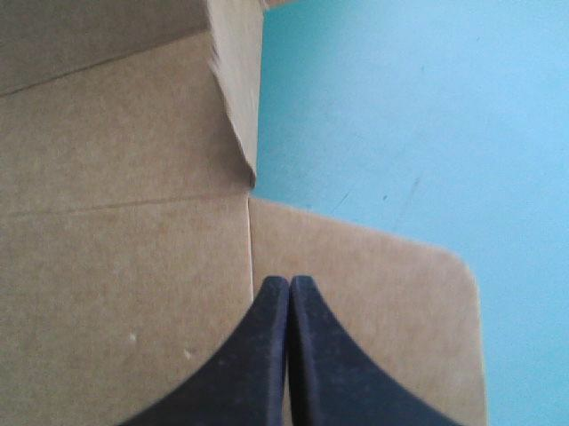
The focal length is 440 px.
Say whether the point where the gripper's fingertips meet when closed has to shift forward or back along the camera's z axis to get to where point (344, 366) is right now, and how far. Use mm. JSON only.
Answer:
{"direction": "back", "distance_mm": 45}

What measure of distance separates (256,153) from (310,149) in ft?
0.180

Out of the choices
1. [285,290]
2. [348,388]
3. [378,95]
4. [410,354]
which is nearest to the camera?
[348,388]

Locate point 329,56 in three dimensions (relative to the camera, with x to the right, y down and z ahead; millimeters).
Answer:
(51, -153, 494)

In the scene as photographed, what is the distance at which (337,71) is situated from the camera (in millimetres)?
487

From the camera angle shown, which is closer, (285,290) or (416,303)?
(285,290)

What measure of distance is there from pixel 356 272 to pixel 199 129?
197 millimetres

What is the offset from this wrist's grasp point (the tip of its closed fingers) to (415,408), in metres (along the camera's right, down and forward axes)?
(0.018, -0.001, -0.059)

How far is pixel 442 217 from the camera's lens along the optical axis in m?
0.417

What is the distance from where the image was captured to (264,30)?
1.641 feet

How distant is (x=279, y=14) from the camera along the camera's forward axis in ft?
1.682

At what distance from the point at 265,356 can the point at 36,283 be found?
13.48 inches

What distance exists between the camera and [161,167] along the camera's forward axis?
0.402m

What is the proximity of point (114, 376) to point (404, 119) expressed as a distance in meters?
0.359

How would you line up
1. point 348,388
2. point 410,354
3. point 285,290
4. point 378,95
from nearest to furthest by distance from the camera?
point 348,388, point 285,290, point 410,354, point 378,95

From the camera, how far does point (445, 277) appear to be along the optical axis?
38.2cm

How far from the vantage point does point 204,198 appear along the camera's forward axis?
393 millimetres

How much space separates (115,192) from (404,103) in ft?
1.010

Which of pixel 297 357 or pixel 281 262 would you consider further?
pixel 281 262

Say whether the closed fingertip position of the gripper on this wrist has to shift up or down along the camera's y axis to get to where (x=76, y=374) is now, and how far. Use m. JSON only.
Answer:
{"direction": "down", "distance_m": 0.103}

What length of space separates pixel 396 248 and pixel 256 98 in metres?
0.202

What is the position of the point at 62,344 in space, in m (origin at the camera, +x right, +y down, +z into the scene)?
(-0.168, 0.116, 0.337)

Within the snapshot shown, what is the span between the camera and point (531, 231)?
0.417 meters

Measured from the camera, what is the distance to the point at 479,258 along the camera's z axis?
0.400 metres

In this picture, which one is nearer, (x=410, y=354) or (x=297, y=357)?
(x=297, y=357)

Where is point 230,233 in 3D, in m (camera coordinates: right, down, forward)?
(-0.046, 0.036, 0.380)

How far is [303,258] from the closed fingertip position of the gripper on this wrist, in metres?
0.254
